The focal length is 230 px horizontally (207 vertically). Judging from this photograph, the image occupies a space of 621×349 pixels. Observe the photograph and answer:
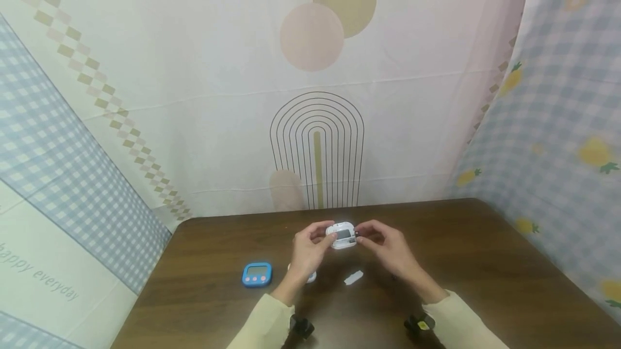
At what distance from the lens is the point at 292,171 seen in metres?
0.664

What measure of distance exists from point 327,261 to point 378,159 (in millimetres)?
333

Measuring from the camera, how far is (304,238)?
47.9 centimetres

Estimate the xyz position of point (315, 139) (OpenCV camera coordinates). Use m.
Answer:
(0.019, -0.103, 0.613)

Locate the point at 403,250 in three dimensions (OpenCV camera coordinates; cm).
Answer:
(17.7, 15.5, 43.0)

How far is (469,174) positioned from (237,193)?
0.719m

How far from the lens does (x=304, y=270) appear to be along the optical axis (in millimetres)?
439

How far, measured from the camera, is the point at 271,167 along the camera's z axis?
0.651 m

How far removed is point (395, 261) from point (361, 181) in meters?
0.319

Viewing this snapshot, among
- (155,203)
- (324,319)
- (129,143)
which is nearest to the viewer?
(324,319)

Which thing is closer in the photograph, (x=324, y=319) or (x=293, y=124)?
(x=324, y=319)

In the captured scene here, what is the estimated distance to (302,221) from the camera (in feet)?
2.460

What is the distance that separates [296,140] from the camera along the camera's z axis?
23.79 inches

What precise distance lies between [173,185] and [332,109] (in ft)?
1.579

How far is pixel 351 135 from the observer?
1.981 feet

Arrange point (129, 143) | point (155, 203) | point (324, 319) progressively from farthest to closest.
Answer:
1. point (155, 203)
2. point (129, 143)
3. point (324, 319)

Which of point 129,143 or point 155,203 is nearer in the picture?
point 129,143

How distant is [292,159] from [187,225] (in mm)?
420

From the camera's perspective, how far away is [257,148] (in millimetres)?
607

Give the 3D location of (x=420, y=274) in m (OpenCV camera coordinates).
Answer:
(0.198, 0.195, 0.410)

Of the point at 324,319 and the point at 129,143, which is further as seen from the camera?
the point at 129,143

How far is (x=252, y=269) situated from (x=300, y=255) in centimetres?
19.3

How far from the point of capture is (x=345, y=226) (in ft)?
1.713
